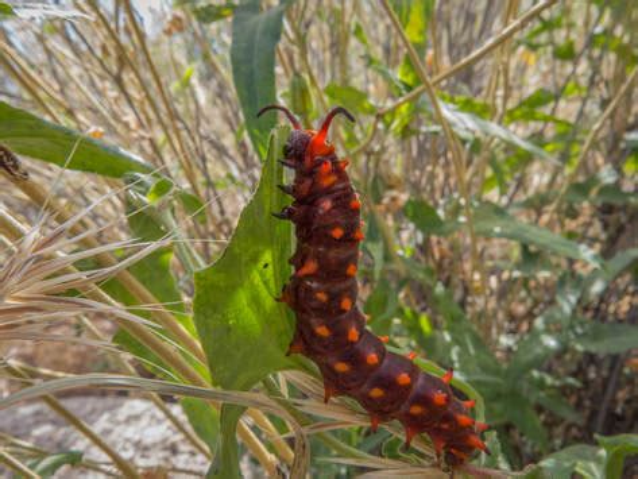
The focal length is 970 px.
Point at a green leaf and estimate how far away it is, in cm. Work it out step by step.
Position in the image: (248, 288)
Endpoints: (232, 387), (281, 128)
Size in pixels = √((281 − 232)² + (387 − 128)²) = 264 px
Real size ≈ 3.2 cm
Depth = focal length × real size / size in pixels = 970 × 3.2 / 264 = 11.8 cm
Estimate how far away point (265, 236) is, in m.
0.117
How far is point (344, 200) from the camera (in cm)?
12.8
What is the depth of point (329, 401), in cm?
13.5
